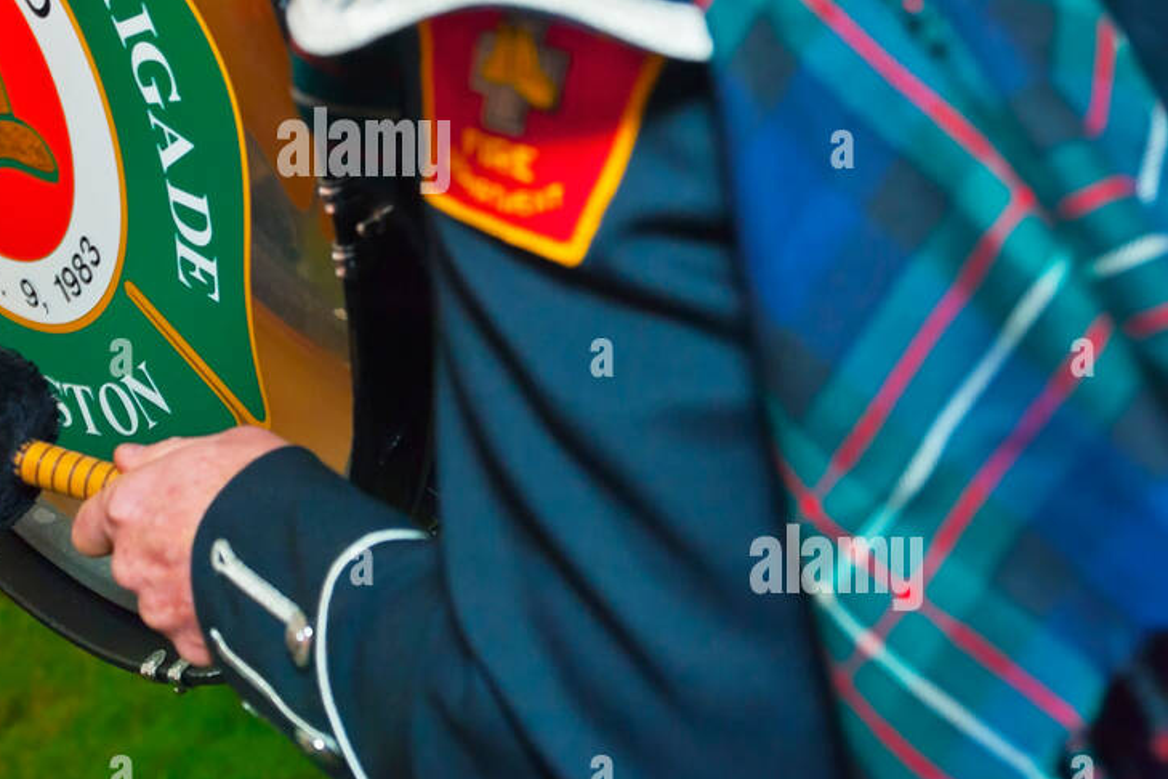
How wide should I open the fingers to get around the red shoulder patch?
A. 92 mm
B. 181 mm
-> A
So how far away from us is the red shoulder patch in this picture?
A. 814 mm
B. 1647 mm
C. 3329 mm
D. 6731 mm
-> A
